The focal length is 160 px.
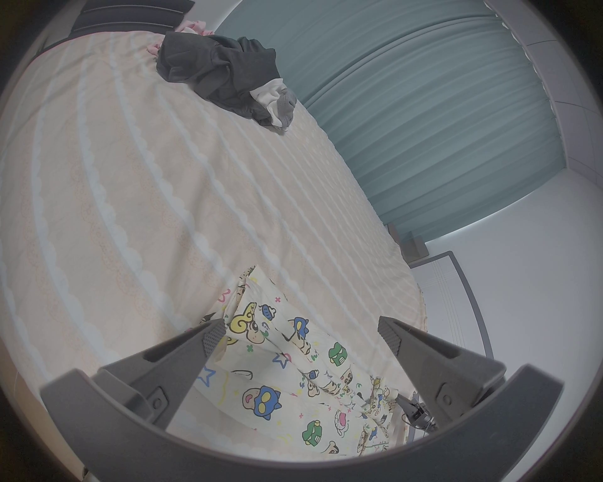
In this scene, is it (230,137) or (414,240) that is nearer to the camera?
(230,137)

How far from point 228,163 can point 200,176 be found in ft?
0.23

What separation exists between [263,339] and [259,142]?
1.345 ft

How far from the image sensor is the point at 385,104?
95.8cm

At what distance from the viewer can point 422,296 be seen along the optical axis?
2.831ft

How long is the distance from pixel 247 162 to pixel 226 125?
0.11 metres

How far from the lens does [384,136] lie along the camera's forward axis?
1104mm

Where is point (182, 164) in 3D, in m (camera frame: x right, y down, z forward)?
(-0.169, -0.110, 0.189)

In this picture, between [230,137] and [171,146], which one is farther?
[230,137]

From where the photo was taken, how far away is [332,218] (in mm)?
495

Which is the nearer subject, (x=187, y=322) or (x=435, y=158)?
(x=187, y=322)

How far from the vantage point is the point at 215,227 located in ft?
0.66

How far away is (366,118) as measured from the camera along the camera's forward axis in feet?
3.52

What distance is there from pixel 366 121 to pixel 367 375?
1.56 metres

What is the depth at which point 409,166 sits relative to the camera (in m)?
1.16

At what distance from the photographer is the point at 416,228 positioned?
147.3 centimetres

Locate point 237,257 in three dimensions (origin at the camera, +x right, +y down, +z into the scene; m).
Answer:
(-0.084, 0.022, 0.208)

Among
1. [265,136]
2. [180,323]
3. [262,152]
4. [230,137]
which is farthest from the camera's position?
[265,136]

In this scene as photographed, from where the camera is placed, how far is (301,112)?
80.6 centimetres

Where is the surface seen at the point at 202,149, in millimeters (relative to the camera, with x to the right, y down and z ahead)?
(-162, -152, 222)

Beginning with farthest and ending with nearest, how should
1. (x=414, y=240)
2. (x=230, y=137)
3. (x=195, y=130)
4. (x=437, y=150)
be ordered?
(x=414, y=240), (x=437, y=150), (x=230, y=137), (x=195, y=130)

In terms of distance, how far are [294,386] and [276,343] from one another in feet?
0.21

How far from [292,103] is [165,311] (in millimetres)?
551
